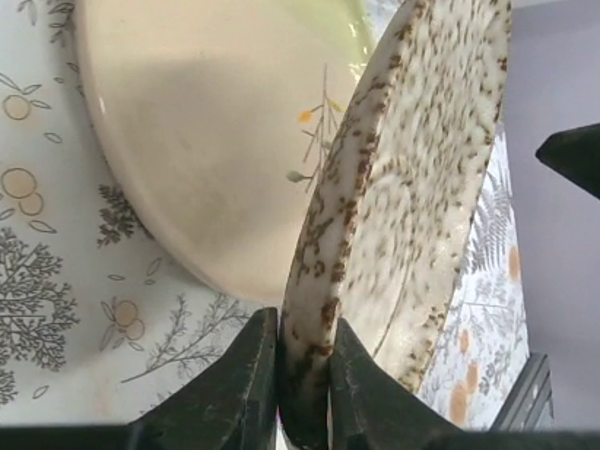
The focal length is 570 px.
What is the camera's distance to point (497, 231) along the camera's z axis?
23.20 inches

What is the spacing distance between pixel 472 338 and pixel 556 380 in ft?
0.98

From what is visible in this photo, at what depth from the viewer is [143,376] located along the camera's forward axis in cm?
21.7

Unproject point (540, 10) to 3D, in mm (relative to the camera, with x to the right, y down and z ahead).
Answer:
(256, -226, 614)

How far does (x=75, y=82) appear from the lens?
0.20m

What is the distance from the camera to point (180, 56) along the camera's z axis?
240mm

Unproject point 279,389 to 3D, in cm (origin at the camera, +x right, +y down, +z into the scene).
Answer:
(-0.4, 3.5, 12.0)

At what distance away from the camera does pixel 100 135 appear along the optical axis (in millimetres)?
206

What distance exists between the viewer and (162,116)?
0.23 m

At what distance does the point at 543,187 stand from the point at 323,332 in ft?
1.95

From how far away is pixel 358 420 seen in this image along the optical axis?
0.256 ft

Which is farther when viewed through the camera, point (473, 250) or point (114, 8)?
point (473, 250)

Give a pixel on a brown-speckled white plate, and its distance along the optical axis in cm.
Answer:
(408,195), 17.5 cm

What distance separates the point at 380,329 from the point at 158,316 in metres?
0.09

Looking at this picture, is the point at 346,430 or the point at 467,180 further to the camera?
the point at 467,180

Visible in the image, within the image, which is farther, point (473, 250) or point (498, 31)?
point (473, 250)

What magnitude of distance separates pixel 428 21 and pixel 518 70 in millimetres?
544

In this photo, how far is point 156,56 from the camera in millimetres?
231
